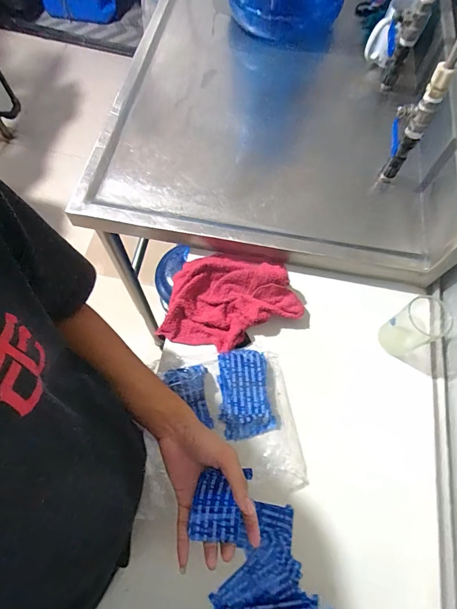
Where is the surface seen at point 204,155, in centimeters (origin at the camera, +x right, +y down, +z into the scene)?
(-4.5, -27.8, 66.9)

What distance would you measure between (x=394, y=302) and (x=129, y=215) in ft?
1.541

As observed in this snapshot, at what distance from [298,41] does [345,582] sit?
0.964 metres

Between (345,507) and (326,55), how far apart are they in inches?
34.87

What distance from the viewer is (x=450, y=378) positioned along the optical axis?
532 mm

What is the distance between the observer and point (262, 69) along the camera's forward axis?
771 mm

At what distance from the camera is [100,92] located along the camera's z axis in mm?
1862

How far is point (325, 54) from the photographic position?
2.598 ft

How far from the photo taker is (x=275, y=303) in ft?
1.891

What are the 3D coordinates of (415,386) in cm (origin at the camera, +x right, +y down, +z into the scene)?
(28.7, 12.5, 54.9)

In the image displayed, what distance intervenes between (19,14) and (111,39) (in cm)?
56.2

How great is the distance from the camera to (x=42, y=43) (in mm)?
1832

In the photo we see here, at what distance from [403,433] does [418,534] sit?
0.130 metres

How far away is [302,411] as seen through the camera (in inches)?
22.15

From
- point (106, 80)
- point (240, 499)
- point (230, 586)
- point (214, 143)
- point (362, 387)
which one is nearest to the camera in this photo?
point (240, 499)

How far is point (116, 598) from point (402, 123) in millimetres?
760

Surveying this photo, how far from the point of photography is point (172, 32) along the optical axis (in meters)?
0.854

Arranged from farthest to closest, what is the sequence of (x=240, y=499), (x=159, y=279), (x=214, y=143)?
(x=159, y=279), (x=214, y=143), (x=240, y=499)

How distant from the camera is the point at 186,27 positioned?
2.812 feet

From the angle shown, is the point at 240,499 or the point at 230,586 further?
the point at 230,586

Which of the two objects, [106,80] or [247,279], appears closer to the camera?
[247,279]

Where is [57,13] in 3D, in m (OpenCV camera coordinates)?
(-0.949, -1.611, 1.985)

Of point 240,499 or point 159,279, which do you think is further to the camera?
point 159,279
